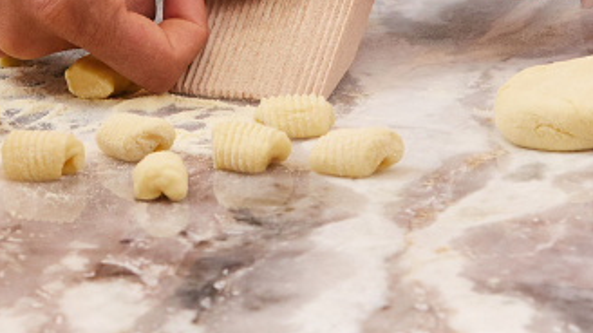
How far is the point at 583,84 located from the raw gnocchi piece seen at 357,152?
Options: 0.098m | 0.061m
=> 0.098m
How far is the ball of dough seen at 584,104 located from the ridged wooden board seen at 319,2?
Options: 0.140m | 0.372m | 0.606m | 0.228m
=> 0.140m
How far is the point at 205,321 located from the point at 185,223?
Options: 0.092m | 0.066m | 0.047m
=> 0.066m
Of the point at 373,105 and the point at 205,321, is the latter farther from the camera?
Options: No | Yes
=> No
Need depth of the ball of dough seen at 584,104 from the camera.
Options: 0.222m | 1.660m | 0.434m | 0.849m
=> 0.849m
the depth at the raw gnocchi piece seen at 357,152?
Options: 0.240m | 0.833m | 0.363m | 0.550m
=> 0.833m
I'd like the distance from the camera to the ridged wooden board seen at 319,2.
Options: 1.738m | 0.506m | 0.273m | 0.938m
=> 0.938m
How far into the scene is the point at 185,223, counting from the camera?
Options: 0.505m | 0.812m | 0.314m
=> 0.812m
